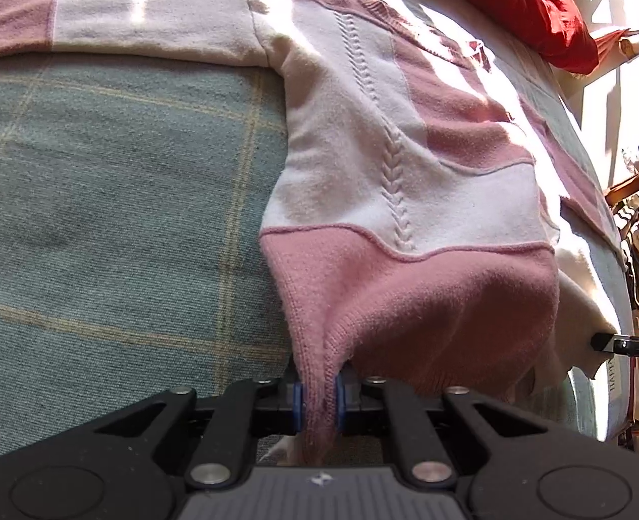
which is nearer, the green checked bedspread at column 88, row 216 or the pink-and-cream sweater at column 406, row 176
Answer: The green checked bedspread
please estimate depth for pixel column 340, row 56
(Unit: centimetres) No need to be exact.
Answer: 31 cm
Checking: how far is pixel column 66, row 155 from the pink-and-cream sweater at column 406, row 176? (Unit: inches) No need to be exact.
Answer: 9 in
